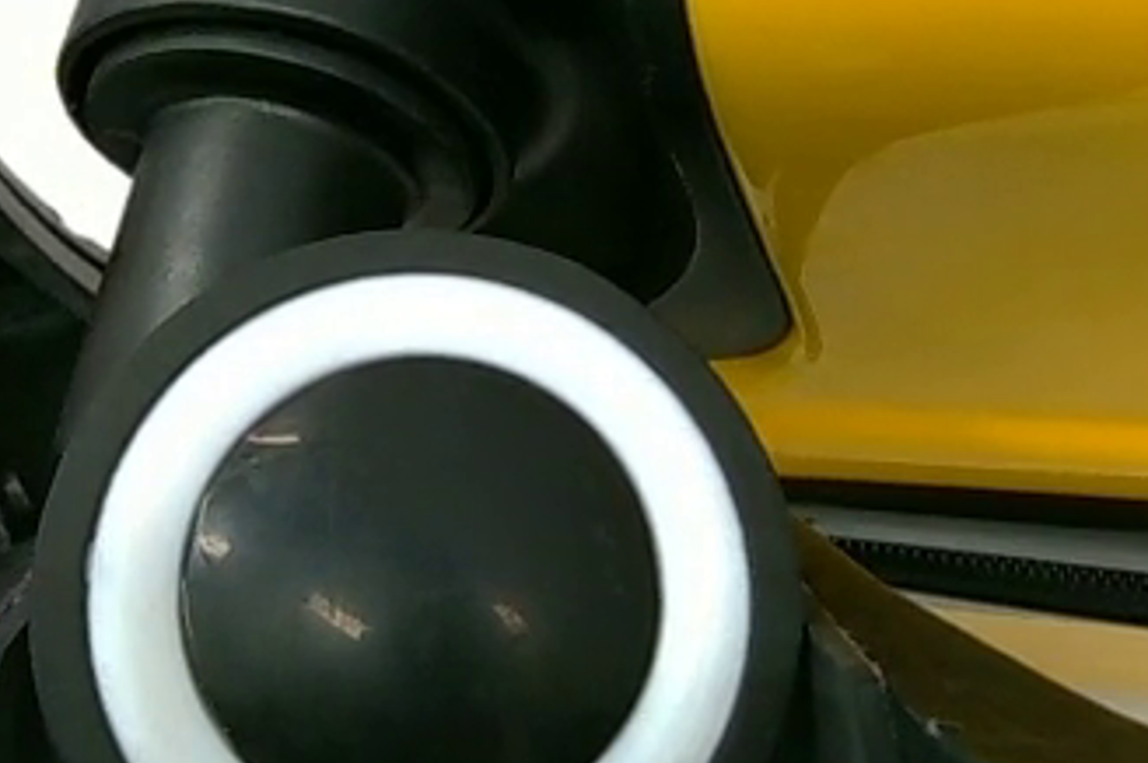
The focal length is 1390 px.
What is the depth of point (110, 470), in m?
0.103
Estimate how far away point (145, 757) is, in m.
0.095
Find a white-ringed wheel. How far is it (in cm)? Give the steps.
Location: (414, 607)
Edges: (41, 662), (791, 568)
Apparent span = sqrt((791 - 41)^2 + (662 - 568)^2) = 756 px
True span: about 5.5 cm
Distance from the camera = focal length * true span / apparent span = 1390 * 5.5 / 756 = 10.1 cm
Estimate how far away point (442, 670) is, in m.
0.096
